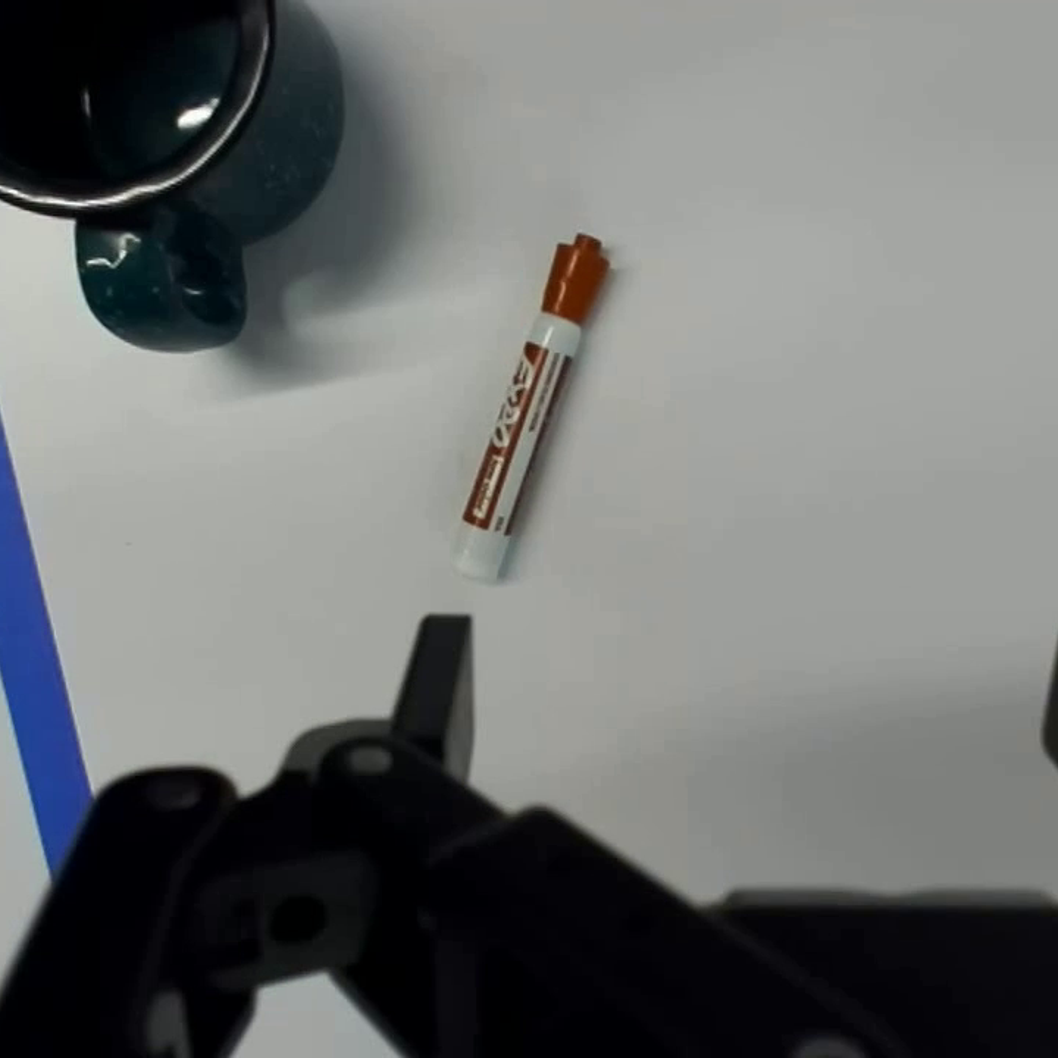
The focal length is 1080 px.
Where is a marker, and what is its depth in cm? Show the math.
Position in the image: (484, 534)
Edge pixels: (469, 576), (589, 237)
Size in the image = √((589 − 469)² + (576 − 237)²) = 360 px
Physical size ≈ 12.3 cm
Distance from the camera = focal length × physical size ÷ size in the image = 1080 × 12.3 ÷ 360 = 36.9 cm
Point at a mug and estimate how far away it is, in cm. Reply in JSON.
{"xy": [138, 115], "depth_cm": 36.2}
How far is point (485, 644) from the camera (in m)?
0.387
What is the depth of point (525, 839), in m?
0.095
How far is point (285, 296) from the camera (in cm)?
37.7
